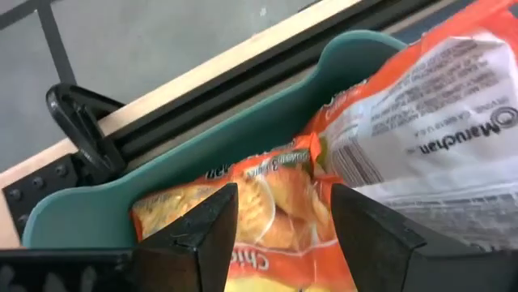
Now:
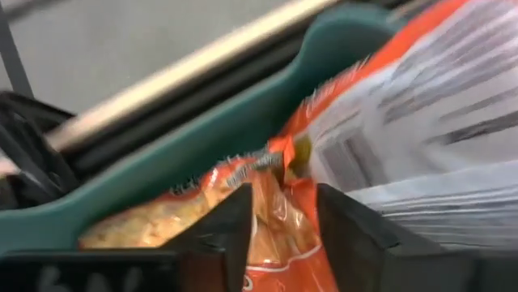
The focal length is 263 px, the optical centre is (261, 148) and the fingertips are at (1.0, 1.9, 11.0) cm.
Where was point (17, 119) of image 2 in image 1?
[77, 109]
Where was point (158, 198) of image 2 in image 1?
[196, 180]
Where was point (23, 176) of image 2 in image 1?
[82, 156]
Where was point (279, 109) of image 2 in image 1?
[302, 110]
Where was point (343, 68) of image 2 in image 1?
[355, 82]
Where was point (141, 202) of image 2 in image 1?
[179, 183]
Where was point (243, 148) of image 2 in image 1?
[269, 142]
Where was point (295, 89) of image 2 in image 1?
[317, 92]
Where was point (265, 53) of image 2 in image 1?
[293, 52]
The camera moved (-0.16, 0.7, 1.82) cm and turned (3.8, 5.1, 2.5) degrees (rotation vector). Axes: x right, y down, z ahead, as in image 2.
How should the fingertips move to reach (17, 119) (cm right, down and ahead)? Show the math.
In image 1: (77, 109)
Lens distortion: small
Corrected for the turn = (77, 109) rotated by (-3.8, -5.1, -2.5) degrees = (40, 134)
Shift in x = 40 - 17 = 23 px
Pixels from centre = 40 - 261 = -221 px
Depth = (focal length * move right - pixels from centre * move ahead) / shift = (263 * (-0.16) - (-221) * 1.82) / 23 = (-42.08 - (-402.22)) / 23 = 360.14 / 23 = 15.7 cm
Right of the camera ~ -14.8 cm
Down from the camera ~ -1.7 cm
Offset = (right, down, depth) - fingertips = (-14.8, -1.7, 15.7) - (1.0, 1.9, 11.0) = (-15.8, -3.6, 4.7) cm
Between the fingers? no
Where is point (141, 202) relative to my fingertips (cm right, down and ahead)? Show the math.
In image 1: (179, 183)
Lens distortion: small, but the parallax is too slight for a reliable depth
Depth by eye ~ 14.4 cm
Right of the camera = (x - centre x) * depth / focal length = (141 - 261) * 14.4 / 263 = -6.6 cm
Down from the camera = (y - centre y) * depth / focal length = (202 - 148) * 14.4 / 263 = 3.0 cm
Offset = (right, down, depth) - fingertips = (-6.6, 3.0, 14.4) - (1.0, 1.9, 11.0) = (-7.6, 1.1, 3.4) cm
Between the fingers? no
